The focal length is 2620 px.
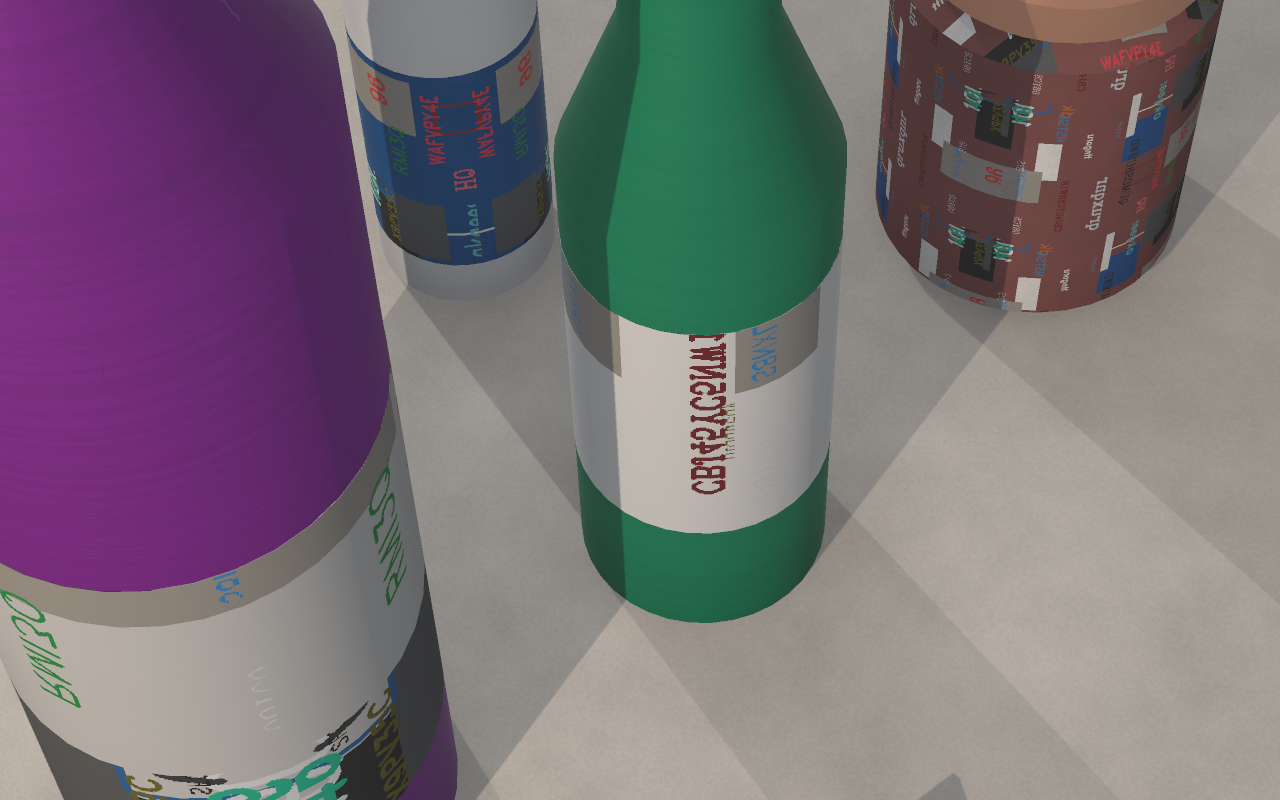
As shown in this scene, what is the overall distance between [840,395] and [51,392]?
0.971 feet

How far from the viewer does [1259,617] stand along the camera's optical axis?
2.058 feet

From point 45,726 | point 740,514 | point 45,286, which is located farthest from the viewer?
point 740,514

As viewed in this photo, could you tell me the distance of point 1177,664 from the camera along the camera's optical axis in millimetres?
620

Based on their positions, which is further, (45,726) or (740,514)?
(740,514)

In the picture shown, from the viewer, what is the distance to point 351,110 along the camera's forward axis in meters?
0.729

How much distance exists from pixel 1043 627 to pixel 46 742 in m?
0.237

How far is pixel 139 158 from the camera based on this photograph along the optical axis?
387 mm

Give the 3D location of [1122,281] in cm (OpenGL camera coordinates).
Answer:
(12.4, 3.0, -67.5)

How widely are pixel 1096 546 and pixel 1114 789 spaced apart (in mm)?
66

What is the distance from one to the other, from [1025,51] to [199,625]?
0.245 meters

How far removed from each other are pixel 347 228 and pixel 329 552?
0.233 feet

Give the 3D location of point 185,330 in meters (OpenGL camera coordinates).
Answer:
(-0.070, 0.011, -0.405)

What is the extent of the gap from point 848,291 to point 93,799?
25.0 centimetres

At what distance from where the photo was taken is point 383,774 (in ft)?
1.795

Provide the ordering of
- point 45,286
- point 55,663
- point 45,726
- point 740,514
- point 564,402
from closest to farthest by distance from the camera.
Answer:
point 45,286
point 55,663
point 45,726
point 740,514
point 564,402

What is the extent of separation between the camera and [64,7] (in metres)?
0.374

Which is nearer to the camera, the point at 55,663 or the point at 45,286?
the point at 45,286

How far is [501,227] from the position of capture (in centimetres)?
66.9

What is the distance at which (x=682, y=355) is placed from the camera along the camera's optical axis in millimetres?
543

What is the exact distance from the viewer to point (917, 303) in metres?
0.685

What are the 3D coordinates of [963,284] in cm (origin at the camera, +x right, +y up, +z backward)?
(8.3, 3.0, -67.3)
